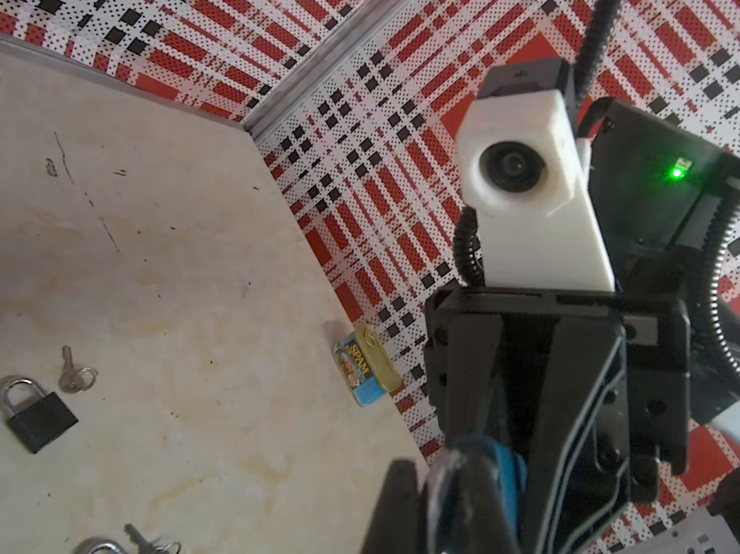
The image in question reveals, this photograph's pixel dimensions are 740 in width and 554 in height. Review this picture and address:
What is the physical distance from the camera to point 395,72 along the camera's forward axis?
0.805 meters

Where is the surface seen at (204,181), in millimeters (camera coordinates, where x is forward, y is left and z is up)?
(690, 228, 129)

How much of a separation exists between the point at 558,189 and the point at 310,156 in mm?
800

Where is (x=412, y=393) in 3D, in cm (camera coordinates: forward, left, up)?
(82.9, -7.9, -18.5)

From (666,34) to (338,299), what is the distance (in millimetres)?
638

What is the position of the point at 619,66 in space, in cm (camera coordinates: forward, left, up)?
(63.8, -38.1, 30.0)

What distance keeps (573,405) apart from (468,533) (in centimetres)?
7.5

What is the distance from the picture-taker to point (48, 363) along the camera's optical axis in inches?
16.34

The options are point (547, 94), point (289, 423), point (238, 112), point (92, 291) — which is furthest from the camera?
point (238, 112)

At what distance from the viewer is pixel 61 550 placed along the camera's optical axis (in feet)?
1.189

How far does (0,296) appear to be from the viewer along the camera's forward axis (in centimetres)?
41.5

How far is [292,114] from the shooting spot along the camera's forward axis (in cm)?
90.3

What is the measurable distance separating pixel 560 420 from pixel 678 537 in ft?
1.229

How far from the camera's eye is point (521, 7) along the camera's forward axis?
0.698m

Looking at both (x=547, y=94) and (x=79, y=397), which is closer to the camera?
(x=547, y=94)

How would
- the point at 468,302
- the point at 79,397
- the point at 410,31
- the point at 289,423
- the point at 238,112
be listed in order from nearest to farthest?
the point at 468,302 → the point at 79,397 → the point at 289,423 → the point at 410,31 → the point at 238,112

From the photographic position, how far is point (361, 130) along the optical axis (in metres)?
0.842

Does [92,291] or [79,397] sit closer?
[79,397]

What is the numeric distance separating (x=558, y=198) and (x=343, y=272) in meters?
0.747

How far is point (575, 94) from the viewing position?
15.2 cm

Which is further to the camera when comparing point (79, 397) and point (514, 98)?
point (79, 397)

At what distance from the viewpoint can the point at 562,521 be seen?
0.452 feet

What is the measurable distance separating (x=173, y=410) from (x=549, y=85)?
44.4cm
